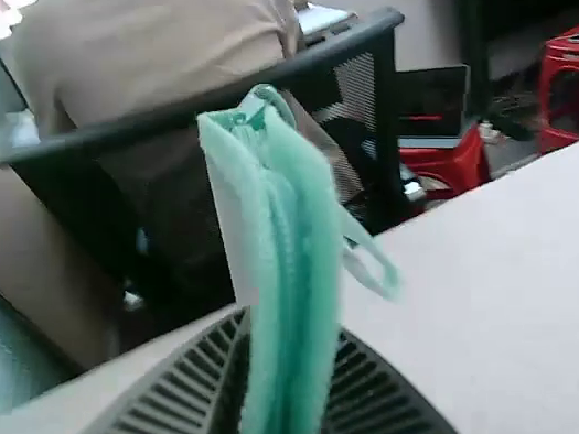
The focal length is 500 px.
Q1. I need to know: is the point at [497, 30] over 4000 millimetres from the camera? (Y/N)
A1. N

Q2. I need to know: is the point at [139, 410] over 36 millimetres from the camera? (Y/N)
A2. Y

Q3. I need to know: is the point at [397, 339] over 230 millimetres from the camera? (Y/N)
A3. Y

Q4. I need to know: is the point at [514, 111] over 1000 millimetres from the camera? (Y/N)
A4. Y

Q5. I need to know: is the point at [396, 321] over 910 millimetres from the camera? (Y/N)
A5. N

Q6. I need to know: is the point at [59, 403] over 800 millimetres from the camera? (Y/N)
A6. N

